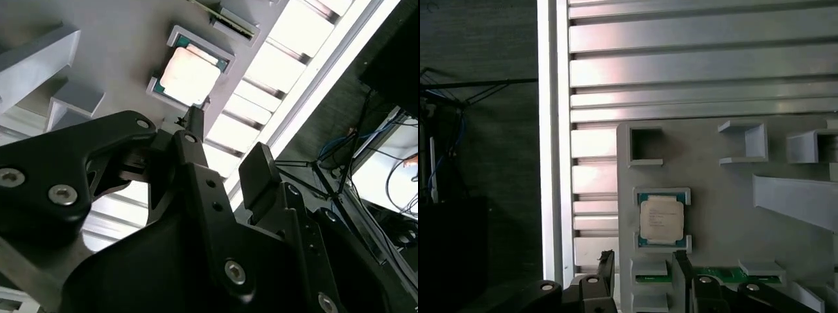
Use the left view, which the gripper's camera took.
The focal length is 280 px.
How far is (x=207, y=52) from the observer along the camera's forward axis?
23.2 centimetres

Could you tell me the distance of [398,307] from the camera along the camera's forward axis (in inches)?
3.15

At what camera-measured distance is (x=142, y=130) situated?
105mm

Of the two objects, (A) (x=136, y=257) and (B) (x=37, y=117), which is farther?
(B) (x=37, y=117)

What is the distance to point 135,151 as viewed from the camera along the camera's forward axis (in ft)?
0.341

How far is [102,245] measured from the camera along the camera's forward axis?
385 mm

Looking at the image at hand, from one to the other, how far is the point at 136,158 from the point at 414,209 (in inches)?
68.87

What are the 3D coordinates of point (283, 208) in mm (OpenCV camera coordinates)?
(29, 20, 107)

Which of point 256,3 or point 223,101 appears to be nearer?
point 256,3

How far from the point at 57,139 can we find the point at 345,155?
1.394 m

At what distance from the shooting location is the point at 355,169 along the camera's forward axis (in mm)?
1251

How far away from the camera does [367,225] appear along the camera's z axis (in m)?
1.102

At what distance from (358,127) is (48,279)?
1289 millimetres

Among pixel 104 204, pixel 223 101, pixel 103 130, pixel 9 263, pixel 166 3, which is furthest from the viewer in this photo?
pixel 104 204

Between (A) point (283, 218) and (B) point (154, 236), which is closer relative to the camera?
(B) point (154, 236)

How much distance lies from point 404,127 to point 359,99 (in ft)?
0.692

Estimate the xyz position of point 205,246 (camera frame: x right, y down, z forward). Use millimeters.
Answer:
(-1, 22, 66)

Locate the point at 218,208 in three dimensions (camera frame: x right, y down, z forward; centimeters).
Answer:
(0.3, 1.6, 8.2)

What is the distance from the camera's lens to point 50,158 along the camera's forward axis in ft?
0.240

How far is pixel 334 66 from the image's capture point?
0.854 ft

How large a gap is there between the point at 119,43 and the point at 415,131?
4.311 feet

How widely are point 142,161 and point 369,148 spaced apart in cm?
129.8

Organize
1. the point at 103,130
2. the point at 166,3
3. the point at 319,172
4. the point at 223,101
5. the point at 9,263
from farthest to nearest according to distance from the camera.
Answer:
the point at 319,172 → the point at 223,101 → the point at 166,3 → the point at 103,130 → the point at 9,263
